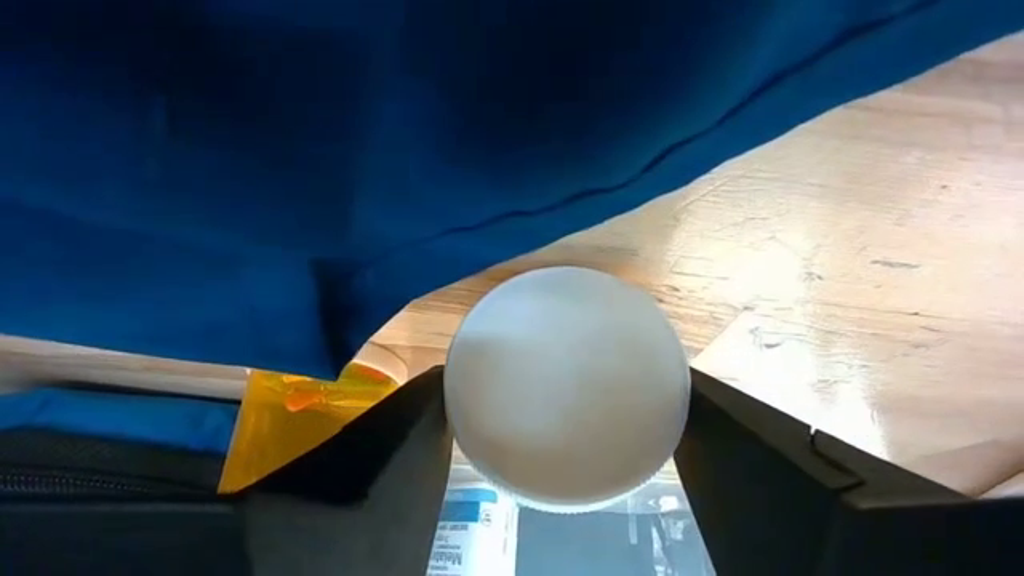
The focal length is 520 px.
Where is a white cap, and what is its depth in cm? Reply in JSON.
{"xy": [567, 389], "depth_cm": 9.1}
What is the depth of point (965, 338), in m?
0.125
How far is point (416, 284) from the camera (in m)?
0.104
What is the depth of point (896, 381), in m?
0.152
